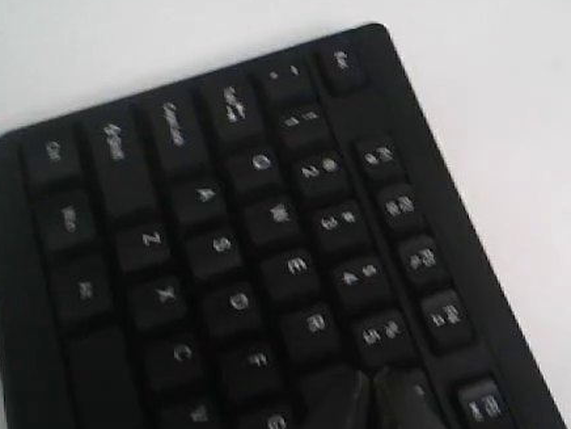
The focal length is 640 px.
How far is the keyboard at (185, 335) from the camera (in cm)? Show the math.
Physical size ≈ 15.0 cm
Edge pixels: (0, 365), (498, 286)
Size in pixels = √((498 − 0)² + (365 − 286)²) = 504 px
Depth = focal length × physical size ÷ size in pixels = 640 × 15.0 ÷ 504 = 19.0 cm
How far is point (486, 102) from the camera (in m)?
0.24
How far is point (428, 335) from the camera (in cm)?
18.9
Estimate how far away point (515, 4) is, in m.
0.25
